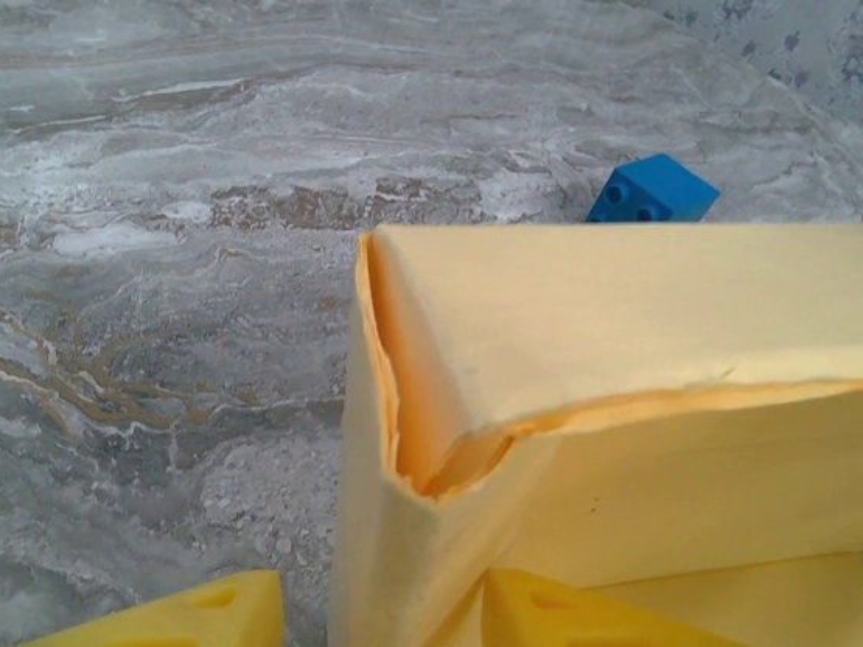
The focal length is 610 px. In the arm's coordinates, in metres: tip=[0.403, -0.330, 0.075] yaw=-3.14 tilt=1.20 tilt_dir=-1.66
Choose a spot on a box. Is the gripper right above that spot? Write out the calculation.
Box: pixel (599, 335)
Going straight down, the gripper lands at: (381, 603)
Error right in the picture ≈ 0.011 m
Error up in the picture ≈ 0.007 m
Picture right, in the arm's axes = (cos(yaw), sin(yaw)) = (cos(-3.14), sin(-3.14)) = (-1.000, -0.002)
Picture up, in the arm's axes = (-sin(yaw), cos(yaw)) = (0.002, -1.000)
Move = error right · picture right + error up · picture up = 0.011 · (-1.000, -0.002) + 0.007 · (0.002, -1.000) = (-0.011, -0.007) m
Target = tip + move = (0.403, -0.330) + (-0.011, -0.007) = (0.392, -0.337) m
Length of the move = √((-0.011)² + (-0.007)²) = 0.013 m
Lined up (within 0.02 m)? 0.013 < 0.02, so yes
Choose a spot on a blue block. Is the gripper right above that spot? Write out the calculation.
Blue block: pixel (653, 190)
Going straight down, the gripper lands at: (381, 603)
Error right in the picture ≈ 0.116 m
Error up in the picture ≈ 0.184 m
Picture right, in the arm's axes = (cos(yaw), sin(yaw)) = (cos(-3.14), sin(-3.14)) = (-1.000, -0.002)
Picture up, in the arm's axes = (-sin(yaw), cos(yaw)) = (0.002, -1.000)
Move = error right · picture right + error up · picture up = 0.116 · (-1.000, -0.002) + 0.184 · (0.002, -1.000) = (-0.116, -0.184) m
Target = tip + move = (0.403, -0.330) + (-0.116, -0.184) = (0.287, -0.514) m
Length of the move = √((-0.116)² + (-0.184)²) = 0.218 m
Lined up (within 0.02 m)? 0.218 ≥ 0.02, so no
